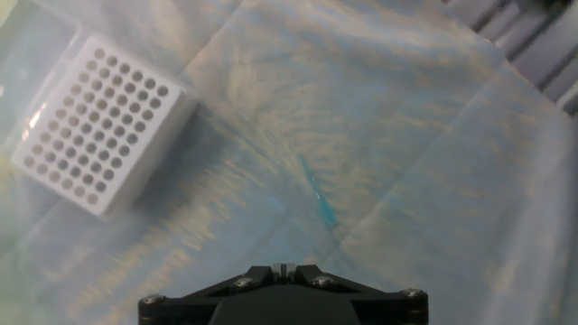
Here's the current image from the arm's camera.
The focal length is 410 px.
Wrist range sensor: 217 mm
### Is the point at (447, 166) more than 0.2 m from where the picture was taken? Return a boolean.
True

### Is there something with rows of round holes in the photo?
Yes, there is a block with rows of round holes.

### What distance is the point at (511, 20) from the camera at? (Unit: meters)
0.380 m

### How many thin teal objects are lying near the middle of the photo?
There is one thin teal object near the middle.

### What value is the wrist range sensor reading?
The wrist range sensor reads 217 mm.

### Say the depth of the cloth-covered tabletop @ (433, 135). (Unit: meters)
0.373 m

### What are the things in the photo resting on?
A creased, pale blue sheet

